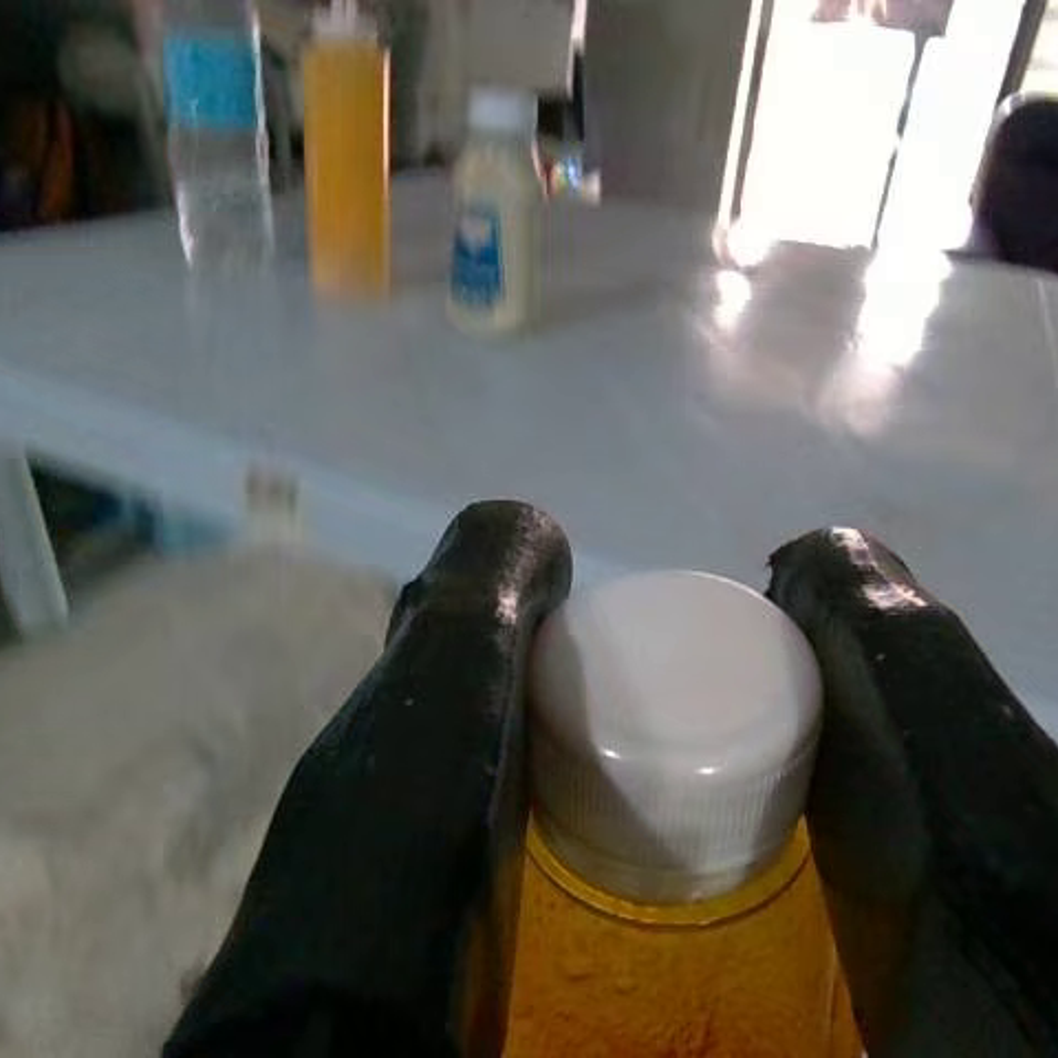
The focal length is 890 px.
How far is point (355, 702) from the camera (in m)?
0.066
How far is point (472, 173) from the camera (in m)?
0.503
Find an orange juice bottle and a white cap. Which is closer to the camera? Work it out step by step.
Orange juice bottle: at (344, 65), depth ≈ 51.6 cm
White cap: at (671, 682), depth ≈ 7.8 cm
Compare the depths: 7.8 < 51.6
Closer: white cap
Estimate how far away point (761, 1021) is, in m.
0.083
